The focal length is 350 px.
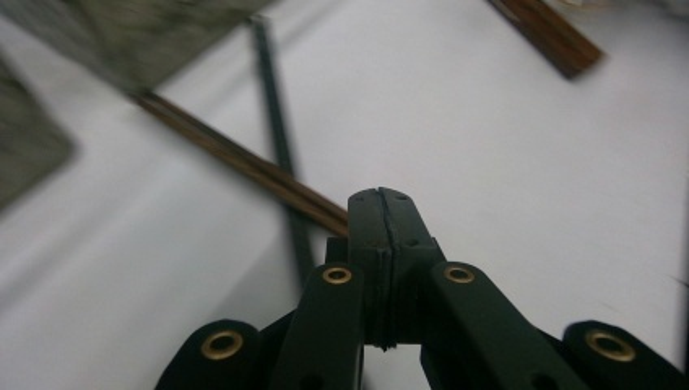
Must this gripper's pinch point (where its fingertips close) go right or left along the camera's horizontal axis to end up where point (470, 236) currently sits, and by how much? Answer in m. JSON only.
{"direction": "right", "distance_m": 0.050}

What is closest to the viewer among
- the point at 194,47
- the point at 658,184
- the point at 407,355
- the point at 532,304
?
the point at 407,355

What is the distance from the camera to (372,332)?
0.07 m

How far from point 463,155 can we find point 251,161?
0.11 m

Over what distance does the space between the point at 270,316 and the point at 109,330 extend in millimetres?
57

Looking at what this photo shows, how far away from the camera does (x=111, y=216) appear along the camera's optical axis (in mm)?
144

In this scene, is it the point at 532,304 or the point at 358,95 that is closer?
the point at 532,304

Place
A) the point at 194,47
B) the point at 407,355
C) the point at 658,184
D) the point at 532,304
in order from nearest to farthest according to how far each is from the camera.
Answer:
the point at 407,355, the point at 532,304, the point at 194,47, the point at 658,184

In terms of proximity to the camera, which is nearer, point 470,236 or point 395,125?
point 470,236

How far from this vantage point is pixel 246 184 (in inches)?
6.31

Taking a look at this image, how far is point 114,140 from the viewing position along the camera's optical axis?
159 millimetres

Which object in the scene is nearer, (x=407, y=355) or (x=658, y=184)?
(x=407, y=355)

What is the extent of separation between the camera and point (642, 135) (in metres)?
0.22

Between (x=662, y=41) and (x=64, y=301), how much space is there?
0.40m

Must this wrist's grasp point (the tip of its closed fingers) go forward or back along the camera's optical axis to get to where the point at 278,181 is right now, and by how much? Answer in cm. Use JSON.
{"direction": "forward", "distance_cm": 4.7}

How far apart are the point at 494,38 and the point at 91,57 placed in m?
0.23

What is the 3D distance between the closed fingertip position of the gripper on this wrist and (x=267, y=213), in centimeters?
6.0

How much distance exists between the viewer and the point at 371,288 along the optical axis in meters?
0.07

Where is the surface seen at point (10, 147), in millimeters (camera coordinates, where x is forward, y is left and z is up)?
(125, 119, 17)

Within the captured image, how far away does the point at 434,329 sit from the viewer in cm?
6.5

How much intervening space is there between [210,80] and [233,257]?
0.10 meters

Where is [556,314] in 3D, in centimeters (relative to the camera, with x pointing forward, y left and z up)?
(15.6, -9.5, -5.3)

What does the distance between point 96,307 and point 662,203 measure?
0.913 ft

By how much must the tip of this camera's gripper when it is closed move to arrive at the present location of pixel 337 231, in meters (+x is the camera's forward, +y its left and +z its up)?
(0.041, 0.013, -0.009)

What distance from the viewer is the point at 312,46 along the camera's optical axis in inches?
8.12

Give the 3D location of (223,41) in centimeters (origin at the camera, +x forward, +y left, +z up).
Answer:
(19.6, 6.7, 8.5)

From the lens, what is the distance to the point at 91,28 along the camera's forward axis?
135mm
